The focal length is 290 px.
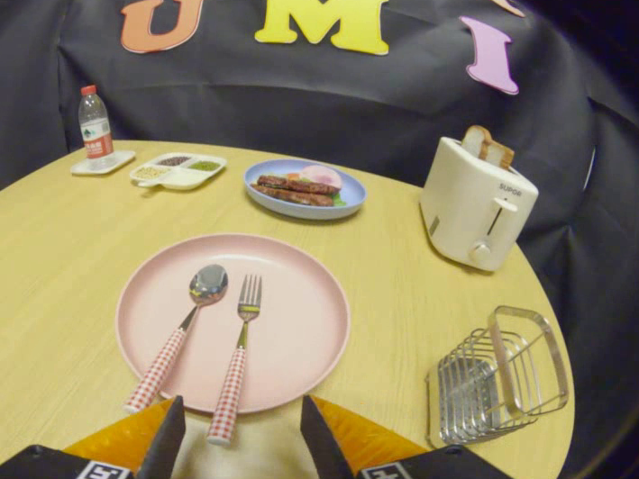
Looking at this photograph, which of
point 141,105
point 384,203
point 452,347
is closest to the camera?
point 452,347

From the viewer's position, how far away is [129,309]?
0.19m

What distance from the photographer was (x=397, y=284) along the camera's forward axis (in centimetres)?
33.3

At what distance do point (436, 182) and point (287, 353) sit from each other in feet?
1.31

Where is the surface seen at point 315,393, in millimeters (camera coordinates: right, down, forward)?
(3, 129, 186)

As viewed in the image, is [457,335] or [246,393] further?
[457,335]

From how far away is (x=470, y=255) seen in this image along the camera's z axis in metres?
0.38

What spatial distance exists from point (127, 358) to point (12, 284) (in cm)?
22.1

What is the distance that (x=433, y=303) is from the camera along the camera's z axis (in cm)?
31.3

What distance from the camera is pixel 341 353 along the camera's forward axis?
0.20 metres

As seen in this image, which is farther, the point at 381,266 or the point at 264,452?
the point at 381,266

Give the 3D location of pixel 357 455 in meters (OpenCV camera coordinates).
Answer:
(0.021, 0.089, 0.078)

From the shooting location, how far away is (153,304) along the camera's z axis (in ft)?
0.70

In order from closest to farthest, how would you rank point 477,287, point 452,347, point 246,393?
point 246,393 → point 452,347 → point 477,287

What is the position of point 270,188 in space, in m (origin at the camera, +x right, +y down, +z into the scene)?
(-0.069, -0.088, 0.422)

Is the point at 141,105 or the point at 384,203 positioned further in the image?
the point at 141,105

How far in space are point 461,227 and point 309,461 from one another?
14.17 inches

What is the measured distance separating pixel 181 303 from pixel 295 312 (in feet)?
0.34

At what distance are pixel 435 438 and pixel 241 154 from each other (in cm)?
65.5

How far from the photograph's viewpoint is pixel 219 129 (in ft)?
2.30

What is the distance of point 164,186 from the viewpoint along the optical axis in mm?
427

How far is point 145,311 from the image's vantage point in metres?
0.20

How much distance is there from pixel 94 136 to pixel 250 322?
0.51 metres
